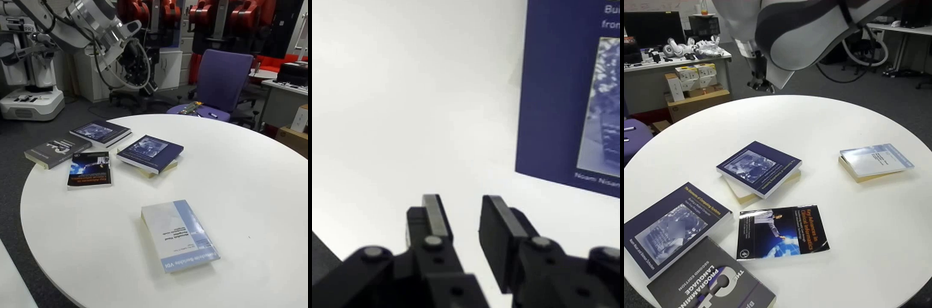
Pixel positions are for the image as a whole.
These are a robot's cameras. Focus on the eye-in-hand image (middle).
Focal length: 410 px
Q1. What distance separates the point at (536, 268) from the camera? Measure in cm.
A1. 11.9

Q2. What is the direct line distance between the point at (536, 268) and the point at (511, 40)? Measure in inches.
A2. 14.8

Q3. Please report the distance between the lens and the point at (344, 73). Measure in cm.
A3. 58.6

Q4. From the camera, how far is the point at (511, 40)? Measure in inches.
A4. 18.2

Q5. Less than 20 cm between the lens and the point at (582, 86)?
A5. No.

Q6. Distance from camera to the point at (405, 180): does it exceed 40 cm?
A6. Yes.

